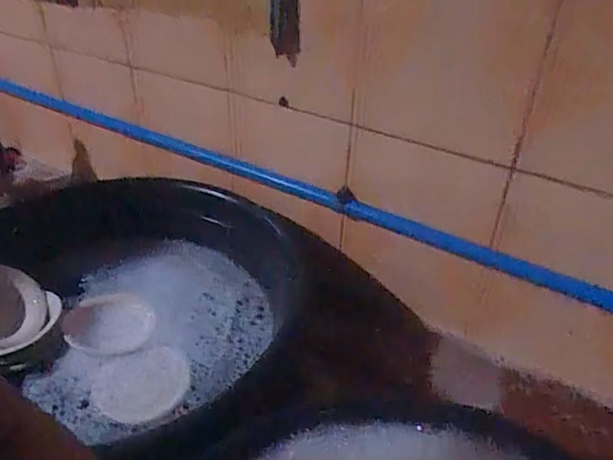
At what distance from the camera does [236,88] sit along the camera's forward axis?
0.778m

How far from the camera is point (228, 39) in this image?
2.317 ft

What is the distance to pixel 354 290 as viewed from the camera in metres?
0.795

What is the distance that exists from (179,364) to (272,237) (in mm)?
239

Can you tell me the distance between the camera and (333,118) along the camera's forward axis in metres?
0.717

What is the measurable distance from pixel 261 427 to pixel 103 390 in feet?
0.777

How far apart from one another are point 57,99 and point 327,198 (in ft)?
1.802

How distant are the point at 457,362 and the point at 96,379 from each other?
0.476 meters

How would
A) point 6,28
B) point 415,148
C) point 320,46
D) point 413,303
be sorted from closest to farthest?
1. point 320,46
2. point 415,148
3. point 413,303
4. point 6,28

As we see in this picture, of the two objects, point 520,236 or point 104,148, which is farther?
point 104,148

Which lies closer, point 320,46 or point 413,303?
point 320,46

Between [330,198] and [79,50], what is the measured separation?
0.492 meters

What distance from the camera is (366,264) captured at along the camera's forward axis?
773 mm

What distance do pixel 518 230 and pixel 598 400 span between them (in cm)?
23.4

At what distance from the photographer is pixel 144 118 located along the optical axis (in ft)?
2.927

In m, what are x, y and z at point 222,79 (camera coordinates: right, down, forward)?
(-0.124, -0.222, 0.797)

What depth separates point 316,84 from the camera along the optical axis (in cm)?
69.4

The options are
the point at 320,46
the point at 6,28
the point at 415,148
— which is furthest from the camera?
the point at 6,28

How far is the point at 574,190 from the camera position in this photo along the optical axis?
0.579 m

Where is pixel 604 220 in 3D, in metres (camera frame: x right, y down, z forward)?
(0.311, -0.010, 0.585)

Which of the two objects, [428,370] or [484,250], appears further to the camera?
[428,370]

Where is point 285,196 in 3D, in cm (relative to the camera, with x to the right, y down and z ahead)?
(-3.1, -4.8, 78.3)

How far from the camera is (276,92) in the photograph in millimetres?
726
